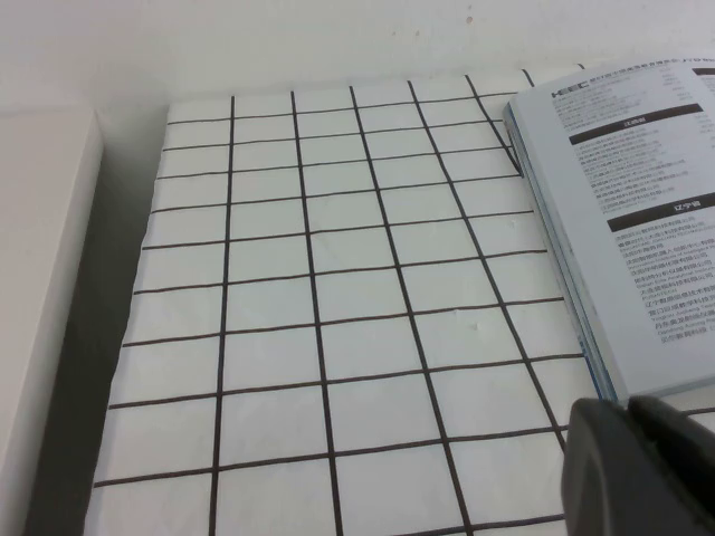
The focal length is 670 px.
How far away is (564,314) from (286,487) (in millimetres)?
177

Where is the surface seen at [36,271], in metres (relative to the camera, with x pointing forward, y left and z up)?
(0.404, 0.188, 0.003)

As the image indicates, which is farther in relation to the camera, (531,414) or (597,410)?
(531,414)

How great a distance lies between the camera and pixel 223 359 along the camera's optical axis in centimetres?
34.8

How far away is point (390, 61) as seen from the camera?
1.875 feet

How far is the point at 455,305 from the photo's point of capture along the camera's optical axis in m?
0.38

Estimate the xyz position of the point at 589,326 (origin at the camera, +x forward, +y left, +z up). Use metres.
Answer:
(0.359, -0.125, -0.026)

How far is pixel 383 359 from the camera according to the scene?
1.136ft

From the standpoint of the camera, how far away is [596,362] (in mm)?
343

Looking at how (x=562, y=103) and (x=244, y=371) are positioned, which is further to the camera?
(x=562, y=103)

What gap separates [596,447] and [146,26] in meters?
0.52

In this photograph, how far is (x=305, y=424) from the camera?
316 mm

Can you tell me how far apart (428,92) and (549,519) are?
387mm

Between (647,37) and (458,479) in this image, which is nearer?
(458,479)

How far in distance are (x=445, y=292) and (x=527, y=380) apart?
2.89 inches

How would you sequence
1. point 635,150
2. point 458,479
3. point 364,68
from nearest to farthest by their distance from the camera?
point 458,479 → point 635,150 → point 364,68

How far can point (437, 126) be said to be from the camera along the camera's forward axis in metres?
0.53

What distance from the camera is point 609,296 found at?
0.37m

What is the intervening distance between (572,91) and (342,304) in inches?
9.77

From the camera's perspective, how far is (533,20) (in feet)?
1.85

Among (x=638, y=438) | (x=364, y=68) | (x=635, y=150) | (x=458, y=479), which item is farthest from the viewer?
(x=364, y=68)

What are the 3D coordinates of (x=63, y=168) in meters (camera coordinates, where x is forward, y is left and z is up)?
(0.493, 0.210, 0.079)

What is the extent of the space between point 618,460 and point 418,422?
23.1 centimetres
